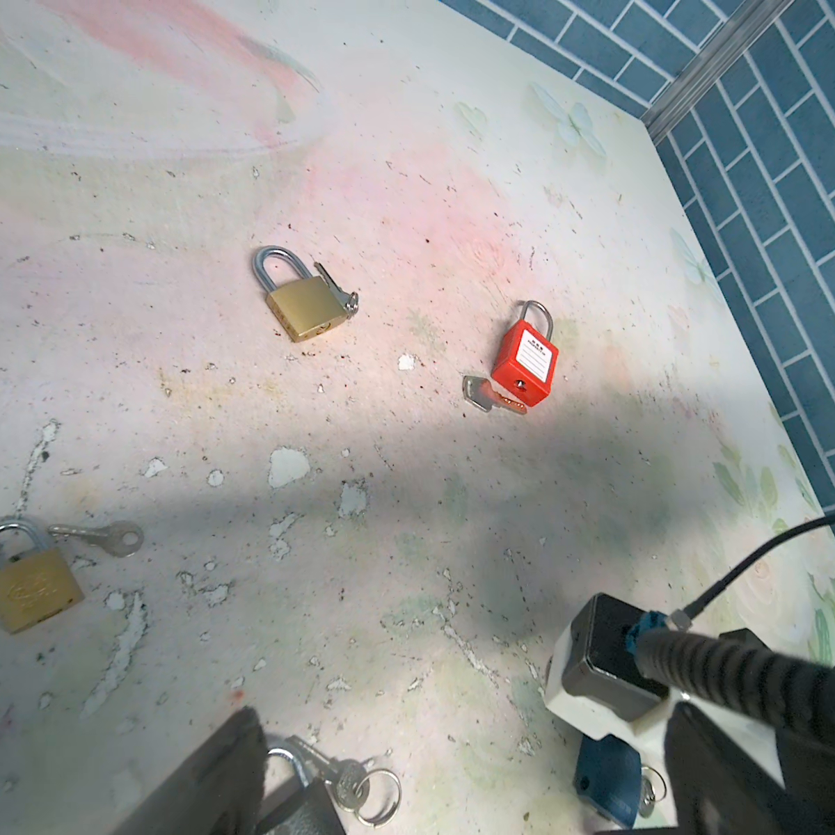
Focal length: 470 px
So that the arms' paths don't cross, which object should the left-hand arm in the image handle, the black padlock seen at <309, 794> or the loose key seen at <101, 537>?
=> the loose key
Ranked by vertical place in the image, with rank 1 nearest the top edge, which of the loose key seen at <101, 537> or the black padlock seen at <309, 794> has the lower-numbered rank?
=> the loose key
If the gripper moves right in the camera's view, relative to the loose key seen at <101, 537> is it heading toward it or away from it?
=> away from it
